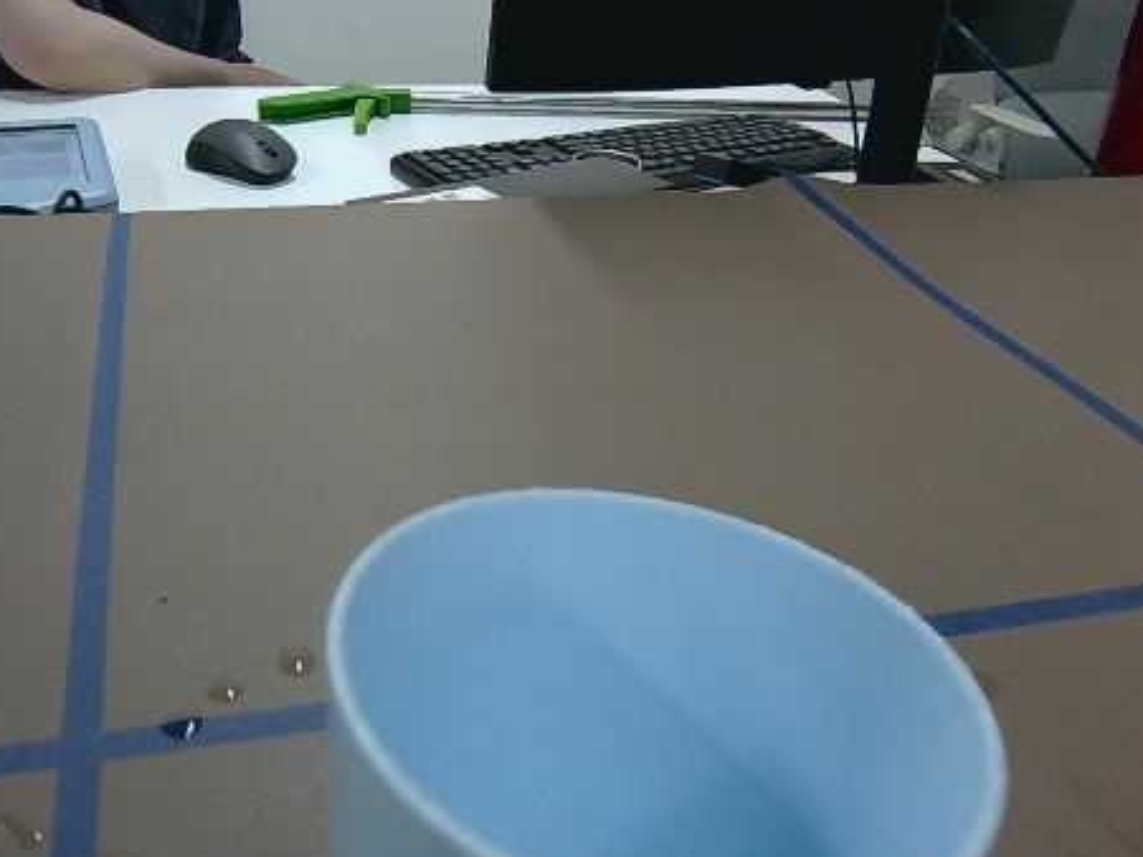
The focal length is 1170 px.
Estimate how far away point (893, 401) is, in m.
0.478
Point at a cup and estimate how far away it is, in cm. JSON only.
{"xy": [662, 764], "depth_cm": 17.1}
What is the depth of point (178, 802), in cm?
27.9
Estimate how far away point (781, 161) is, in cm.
105.2
